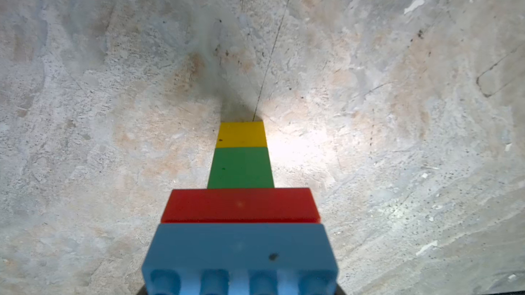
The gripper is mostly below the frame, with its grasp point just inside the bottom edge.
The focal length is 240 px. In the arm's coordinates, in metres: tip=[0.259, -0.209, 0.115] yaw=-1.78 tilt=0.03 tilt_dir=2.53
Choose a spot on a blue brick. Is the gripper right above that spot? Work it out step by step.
Blue brick: pixel (234, 275)
Where the gripper would land: (241, 292)
Gap right in the image ≈ -0.002 m
Gap up in the image ≈ 0.022 m
Image right, in the arm's axes = (cos(yaw), sin(yaw)) = (cos(-1.78), sin(-1.78)) = (-0.208, -0.978)
Image up, in the arm's axes = (-sin(yaw), cos(yaw)) = (0.978, -0.208)
Move = gap right × image right + gap up × image up = -0.002 × (-0.208, -0.978) + 0.022 × (0.978, -0.208) = (0.022, -0.003) m
Goal = tip + move = (0.259, -0.209) + (0.022, -0.003) = (0.281, -0.212) m
Distance to move = √(0.022² + (-0.003)²) = 0.022 m
Lined up (within 0.02 m)? 0.022 ≥ 0.02, so no
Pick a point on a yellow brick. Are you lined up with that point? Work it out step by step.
Yellow brick: pixel (236, 134)
Where the gripper would land: (241, 292)
Gap right in the image ≈ -0.004 m
Gap up in the image ≈ 0.025 m
Image right, in the arm's axes = (cos(yaw), sin(yaw)) = (cos(-1.78), sin(-1.78)) = (-0.208, -0.978)
Image up, in the arm's axes = (-sin(yaw), cos(yaw)) = (0.978, -0.208)
Move = gap right × image right + gap up × image up = -0.004 × (-0.208, -0.978) + 0.025 × (0.978, -0.208) = (0.025, -0.001) m
Goal = tip + move = (0.259, -0.209) + (0.025, -0.001) = (0.284, -0.210) m
Distance to move = √(0.025² + (-0.001)²) = 0.025 m
Lined up (within 0.02 m)? 0.025 ≥ 0.02, so no
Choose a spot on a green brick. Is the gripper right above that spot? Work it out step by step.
Green brick: pixel (241, 167)
Where the gripper would land: (241, 292)
Gap right in the image ≈ -0.001 m
Gap up in the image ≈ 0.022 m
Image right, in the arm's axes = (cos(yaw), sin(yaw)) = (cos(-1.78), sin(-1.78)) = (-0.208, -0.978)
Image up, in the arm's axes = (-sin(yaw), cos(yaw)) = (0.978, -0.208)
Move = gap right × image right + gap up × image up = -0.001 × (-0.208, -0.978) + 0.022 × (0.978, -0.208) = (0.022, -0.004) m
Goal = tip + move = (0.259, -0.209) + (0.022, -0.004) = (0.281, -0.213) m
Distance to move = √(0.022² + (-0.004)²) = 0.022 m
Lined up (within 0.02 m)? 0.022 ≥ 0.02, so no
